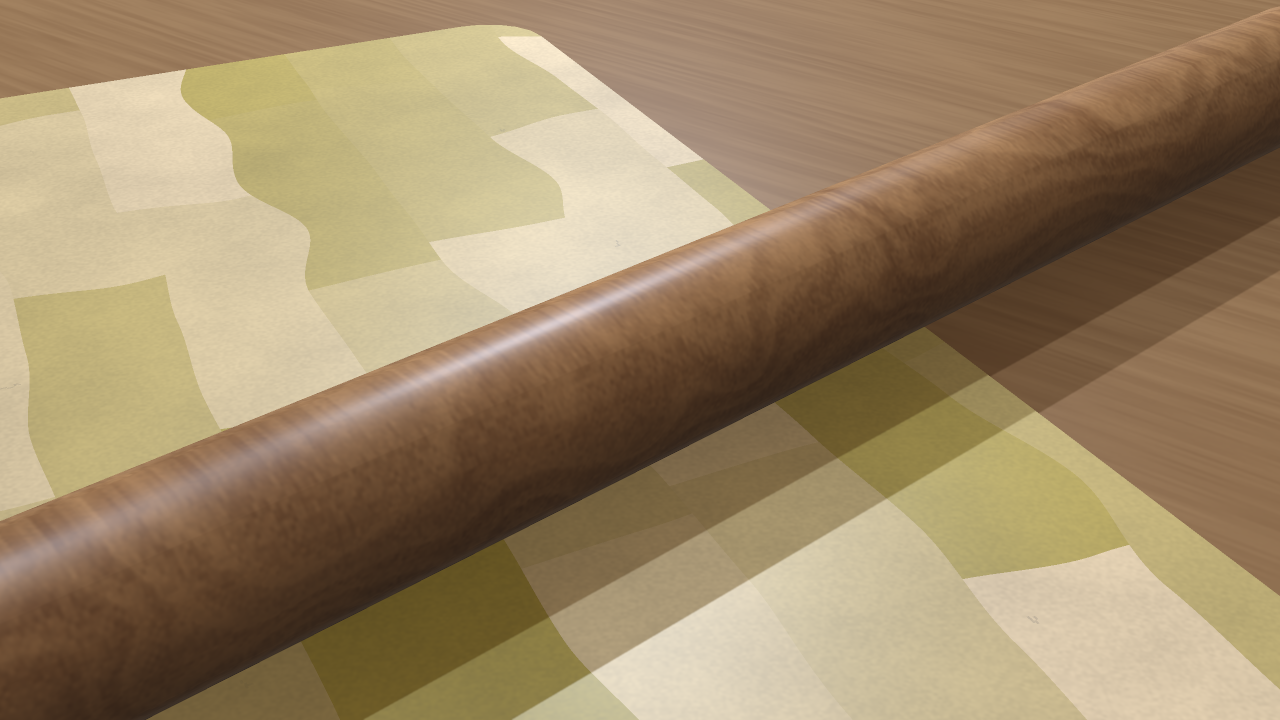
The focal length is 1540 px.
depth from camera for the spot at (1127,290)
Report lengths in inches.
I'd say 9.9 inches.
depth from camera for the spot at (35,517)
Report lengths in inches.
I'd say 6.1 inches.
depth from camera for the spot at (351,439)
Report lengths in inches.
I'd say 6.7 inches.
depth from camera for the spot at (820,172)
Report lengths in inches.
I'd say 11.4 inches.
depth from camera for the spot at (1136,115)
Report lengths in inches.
I'd say 9.9 inches.
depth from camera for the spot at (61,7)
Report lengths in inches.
I'd say 14.7 inches.
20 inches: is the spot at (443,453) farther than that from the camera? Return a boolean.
False
